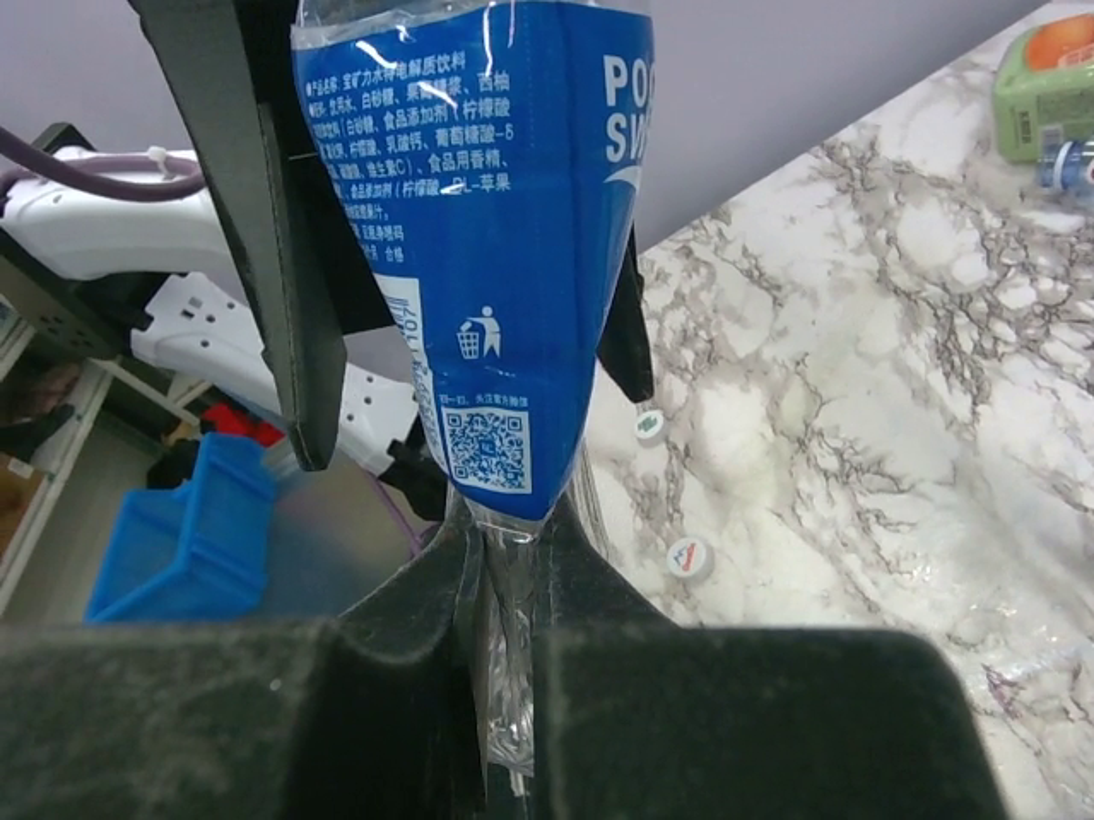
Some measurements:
Measured across, the white cap at column 689, row 559 comes to 3 cm.
The segment joining the blue label at column 481, row 135 and the white cap at column 689, row 559 has a length of 44 cm.
Measured from the camera, the farther of the white cap at column 689, row 559 and the blue label at column 481, row 135 is the white cap.
